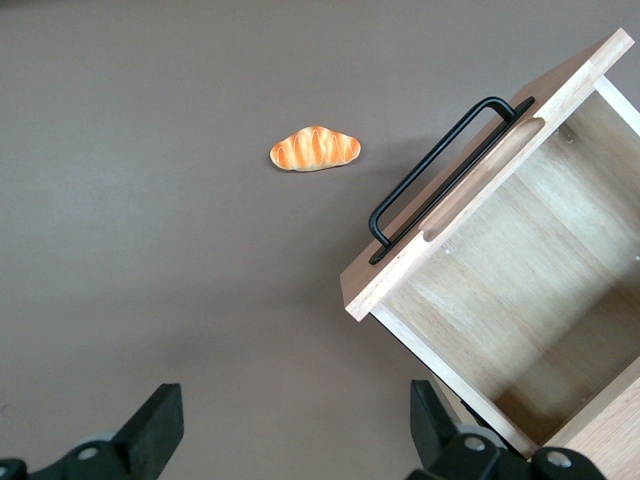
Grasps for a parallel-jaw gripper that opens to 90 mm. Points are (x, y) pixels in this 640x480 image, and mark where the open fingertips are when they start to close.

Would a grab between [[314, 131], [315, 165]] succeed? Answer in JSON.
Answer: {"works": false, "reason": "too_narrow"}

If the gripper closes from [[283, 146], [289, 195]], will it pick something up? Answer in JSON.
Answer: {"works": false, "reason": "finger_hits_object"}

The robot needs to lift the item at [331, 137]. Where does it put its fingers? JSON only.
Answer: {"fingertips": [[312, 119], [317, 177]]}

